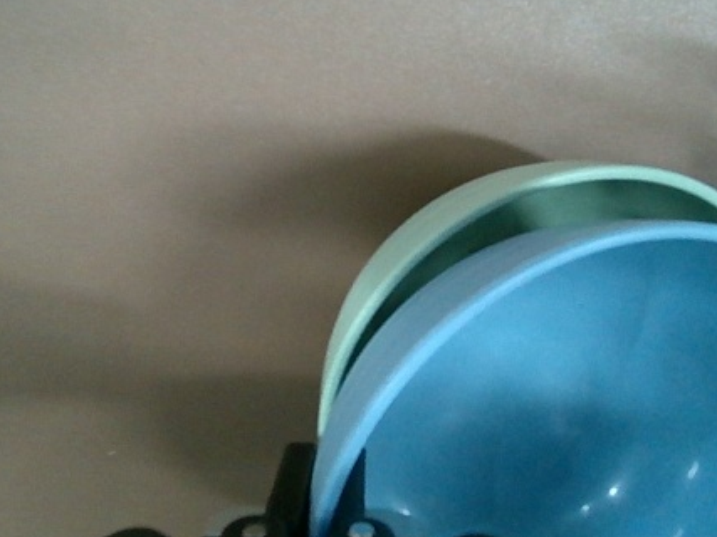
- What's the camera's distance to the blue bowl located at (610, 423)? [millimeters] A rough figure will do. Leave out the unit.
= 185
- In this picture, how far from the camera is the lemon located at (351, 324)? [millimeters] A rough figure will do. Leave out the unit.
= Not in frame
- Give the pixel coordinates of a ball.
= Ball not visible
